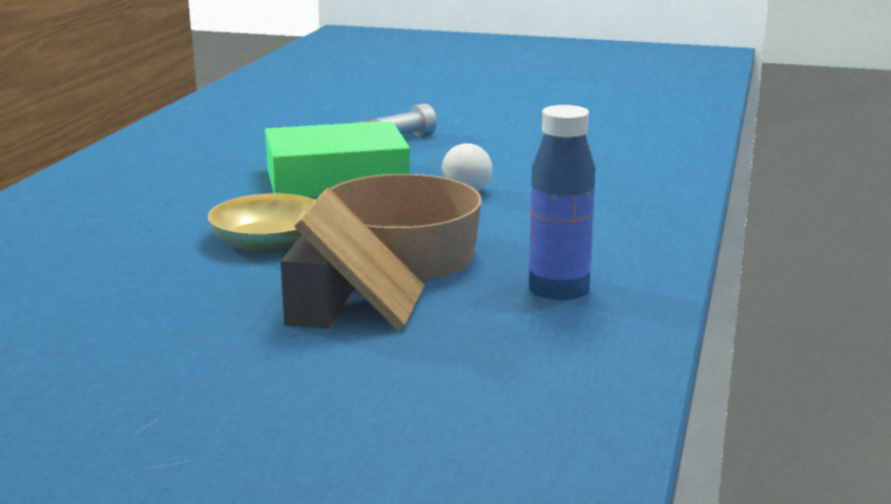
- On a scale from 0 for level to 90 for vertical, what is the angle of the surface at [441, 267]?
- about 81 degrees
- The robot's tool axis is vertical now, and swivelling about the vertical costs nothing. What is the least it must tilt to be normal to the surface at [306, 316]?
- about 90 degrees
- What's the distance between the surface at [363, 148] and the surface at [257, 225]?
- about 12.3 cm
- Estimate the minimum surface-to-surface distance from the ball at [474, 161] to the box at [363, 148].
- about 2.8 cm
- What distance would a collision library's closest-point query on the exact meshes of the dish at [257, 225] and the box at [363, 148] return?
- about 4.4 cm
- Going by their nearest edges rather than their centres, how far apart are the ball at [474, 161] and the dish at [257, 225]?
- about 12.2 cm
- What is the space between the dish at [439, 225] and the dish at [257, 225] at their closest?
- about 0.7 cm
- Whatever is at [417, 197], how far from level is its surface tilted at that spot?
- about 83 degrees
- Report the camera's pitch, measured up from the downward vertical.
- about 68 degrees
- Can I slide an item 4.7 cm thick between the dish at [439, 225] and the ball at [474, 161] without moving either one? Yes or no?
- yes
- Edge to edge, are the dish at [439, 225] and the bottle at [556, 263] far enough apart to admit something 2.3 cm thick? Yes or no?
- yes
